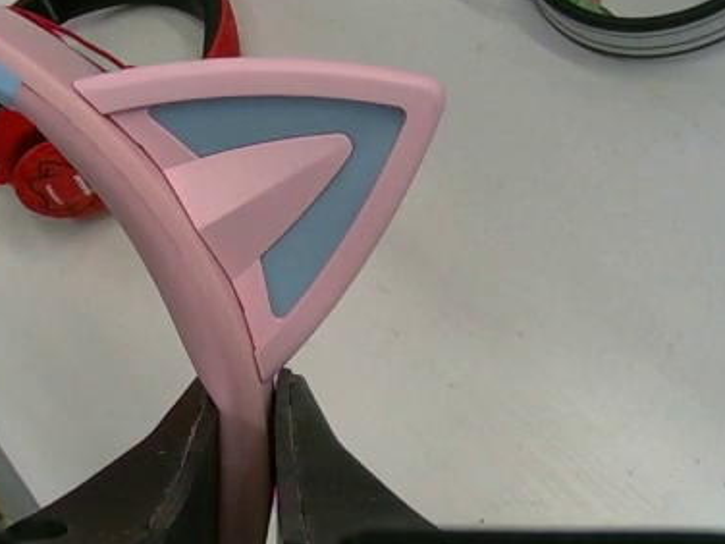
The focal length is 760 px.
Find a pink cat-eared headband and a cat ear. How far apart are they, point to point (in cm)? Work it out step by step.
Pink cat-eared headband: pixel (51, 66), depth ≈ 10.7 cm
Cat ear: pixel (284, 182), depth ≈ 11.1 cm
Gap across the image ≈ 3.7 cm
Depth gap = 11.1 − 10.7 = 0.4 cm
Distance = √(gap across the image² + depth gap²) = √(3.7² + 0.4²) = 3.7 cm
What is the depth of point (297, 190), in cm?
11.2
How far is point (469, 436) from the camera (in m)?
0.356
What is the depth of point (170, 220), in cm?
11.1
